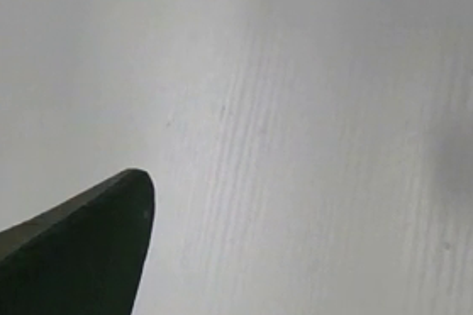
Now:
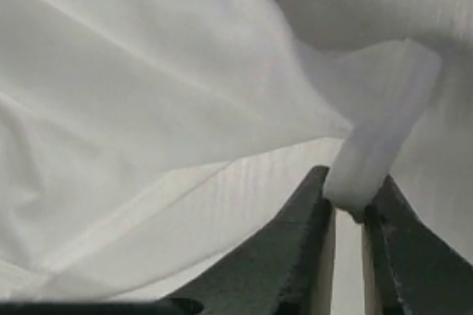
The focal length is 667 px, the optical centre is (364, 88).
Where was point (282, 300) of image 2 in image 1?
on the gripper
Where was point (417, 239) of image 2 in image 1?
on the gripper
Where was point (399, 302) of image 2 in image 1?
on the gripper
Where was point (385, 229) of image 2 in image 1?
on the gripper
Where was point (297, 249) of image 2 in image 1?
on the gripper
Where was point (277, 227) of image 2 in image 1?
on the gripper
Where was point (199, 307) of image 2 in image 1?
on the gripper
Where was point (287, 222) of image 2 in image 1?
on the gripper
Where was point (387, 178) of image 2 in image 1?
on the gripper
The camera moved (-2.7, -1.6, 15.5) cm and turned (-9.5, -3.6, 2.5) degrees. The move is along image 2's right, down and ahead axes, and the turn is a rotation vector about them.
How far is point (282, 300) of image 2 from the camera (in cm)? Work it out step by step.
In image 1: it moves with the camera, so can't triangulate
Estimated depth ≈ 7.7 cm
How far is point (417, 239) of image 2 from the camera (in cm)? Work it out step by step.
In image 1: it moves with the camera, so can't triangulate
Estimated depth ≈ 10.0 cm
